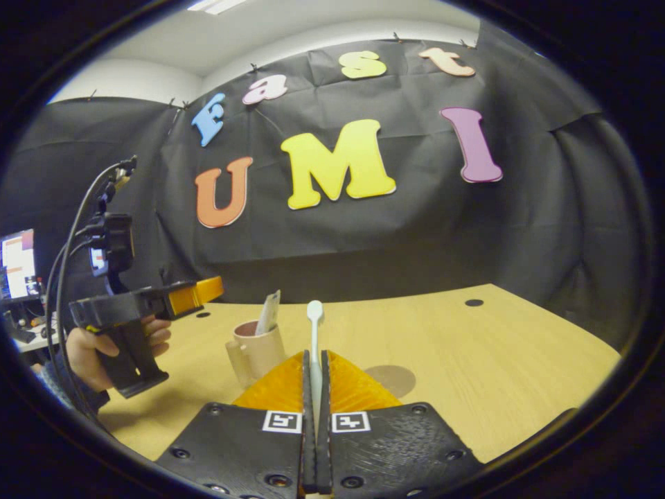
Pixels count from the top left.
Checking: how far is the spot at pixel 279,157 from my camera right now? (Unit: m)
Somewhere near 0.761m.

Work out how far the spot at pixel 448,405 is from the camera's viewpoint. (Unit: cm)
I'd estimate 17.9cm.

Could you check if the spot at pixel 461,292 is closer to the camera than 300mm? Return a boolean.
false

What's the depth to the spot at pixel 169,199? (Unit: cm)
The spot at pixel 169,199 sits about 93.6cm away.

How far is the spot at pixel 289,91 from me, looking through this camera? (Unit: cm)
74.6cm or so.

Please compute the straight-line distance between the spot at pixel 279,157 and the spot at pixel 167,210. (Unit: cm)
I'd say 69.6cm.

